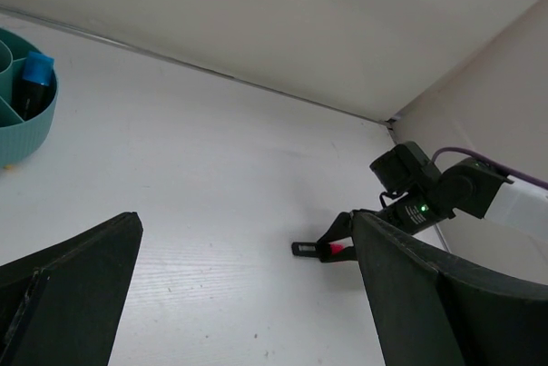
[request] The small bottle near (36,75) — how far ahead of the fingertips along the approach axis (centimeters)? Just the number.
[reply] 25.5
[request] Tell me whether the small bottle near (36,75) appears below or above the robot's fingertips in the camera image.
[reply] above
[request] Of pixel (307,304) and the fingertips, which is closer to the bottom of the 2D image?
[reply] pixel (307,304)
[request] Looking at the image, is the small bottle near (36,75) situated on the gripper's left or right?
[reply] left
